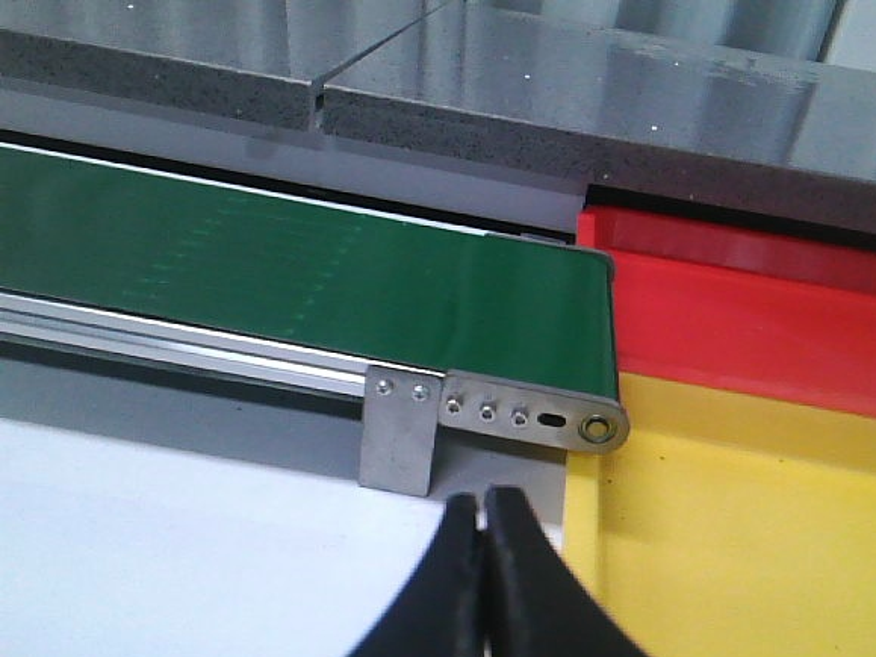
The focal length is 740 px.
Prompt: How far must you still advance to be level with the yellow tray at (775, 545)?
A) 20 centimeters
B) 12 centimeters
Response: A

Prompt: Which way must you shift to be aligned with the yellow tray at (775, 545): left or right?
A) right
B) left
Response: A

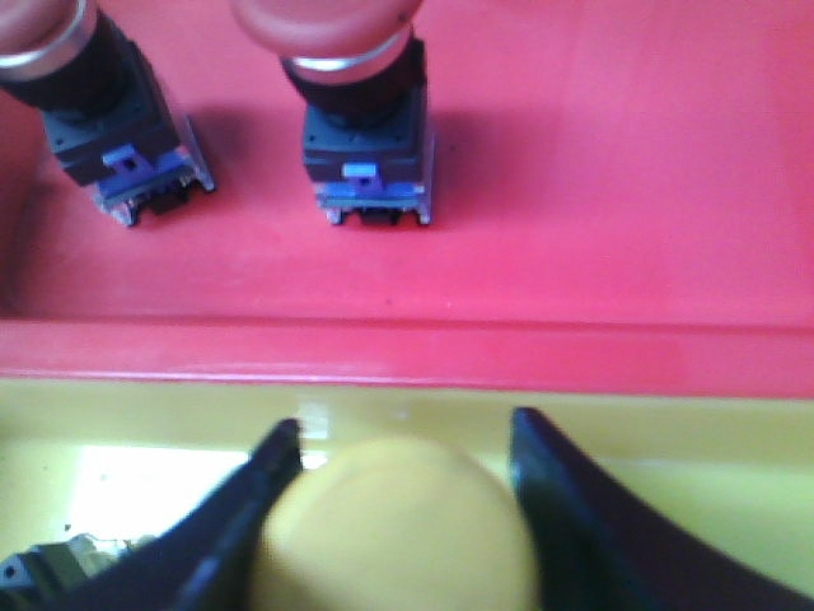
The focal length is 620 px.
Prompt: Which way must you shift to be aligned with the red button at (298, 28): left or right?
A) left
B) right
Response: A

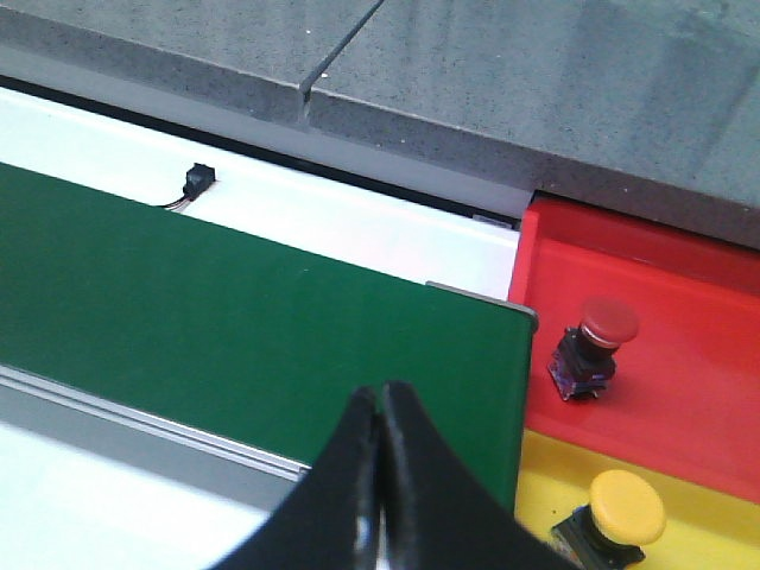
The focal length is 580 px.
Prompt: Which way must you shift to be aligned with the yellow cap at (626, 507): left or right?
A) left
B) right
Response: B

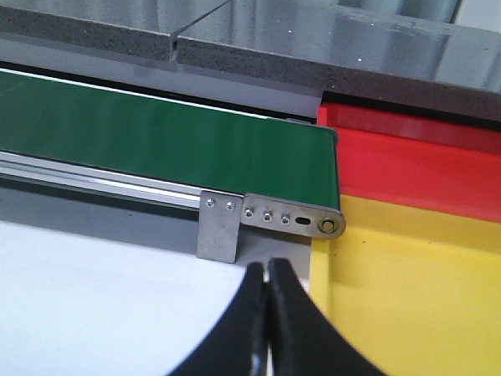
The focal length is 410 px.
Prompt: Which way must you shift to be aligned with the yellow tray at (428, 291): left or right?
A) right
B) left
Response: A

